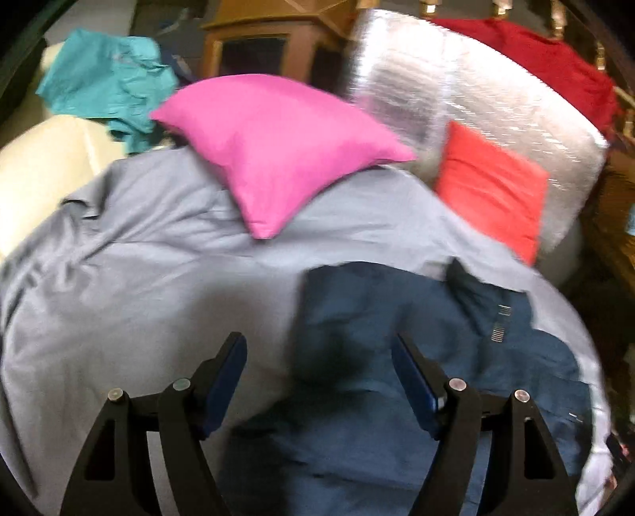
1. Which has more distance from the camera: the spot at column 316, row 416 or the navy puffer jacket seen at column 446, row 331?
The navy puffer jacket seen at column 446, row 331
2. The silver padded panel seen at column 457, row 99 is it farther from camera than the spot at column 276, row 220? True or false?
True
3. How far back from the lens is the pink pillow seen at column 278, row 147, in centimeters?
28.0 cm
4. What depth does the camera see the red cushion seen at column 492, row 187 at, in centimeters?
54.5 cm
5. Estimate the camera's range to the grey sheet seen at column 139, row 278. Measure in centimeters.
23.7 cm
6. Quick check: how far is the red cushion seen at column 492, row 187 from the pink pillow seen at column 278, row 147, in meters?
0.630 m
